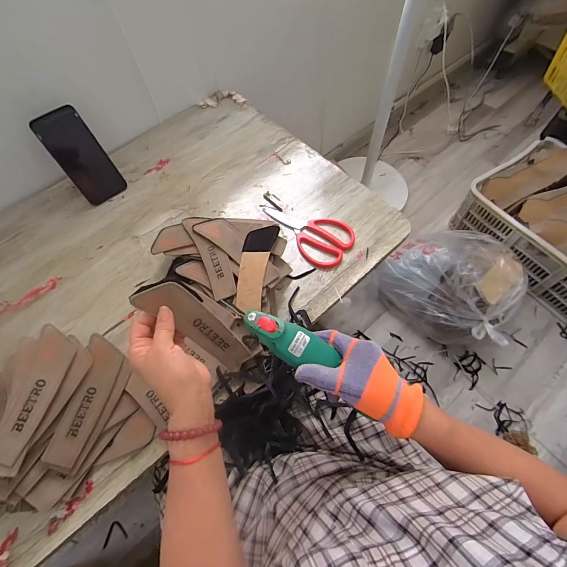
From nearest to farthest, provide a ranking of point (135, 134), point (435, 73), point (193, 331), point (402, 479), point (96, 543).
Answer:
point (402, 479) → point (193, 331) → point (135, 134) → point (96, 543) → point (435, 73)

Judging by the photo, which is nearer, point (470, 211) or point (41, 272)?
point (41, 272)

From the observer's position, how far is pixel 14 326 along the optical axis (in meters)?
0.553

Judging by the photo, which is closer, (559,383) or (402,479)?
(402,479)

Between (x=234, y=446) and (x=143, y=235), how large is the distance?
0.417m

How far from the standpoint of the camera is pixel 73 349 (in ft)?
1.470

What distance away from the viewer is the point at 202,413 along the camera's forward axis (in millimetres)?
346

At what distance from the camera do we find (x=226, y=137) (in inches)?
29.69

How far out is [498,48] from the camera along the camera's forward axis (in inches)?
66.85

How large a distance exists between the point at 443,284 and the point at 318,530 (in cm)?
78.9

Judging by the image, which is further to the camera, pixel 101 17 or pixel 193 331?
pixel 101 17

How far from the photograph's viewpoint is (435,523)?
0.264m

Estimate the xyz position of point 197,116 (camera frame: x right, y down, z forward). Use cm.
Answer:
(-21.1, -41.0, 80.8)

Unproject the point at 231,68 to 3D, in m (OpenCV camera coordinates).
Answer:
(-0.139, -0.571, 0.871)

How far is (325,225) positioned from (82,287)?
0.464 m

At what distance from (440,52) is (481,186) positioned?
66.1 centimetres

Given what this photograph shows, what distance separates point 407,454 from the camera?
47.2 centimetres

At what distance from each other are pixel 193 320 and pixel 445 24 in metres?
1.520

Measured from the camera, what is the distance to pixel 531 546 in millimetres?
236

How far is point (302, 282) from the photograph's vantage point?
0.579m

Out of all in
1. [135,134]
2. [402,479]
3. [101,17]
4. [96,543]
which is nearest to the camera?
[402,479]

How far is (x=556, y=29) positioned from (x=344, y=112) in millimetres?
1175

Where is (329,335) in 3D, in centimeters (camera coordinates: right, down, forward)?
(5.4, 6.1, 38.1)
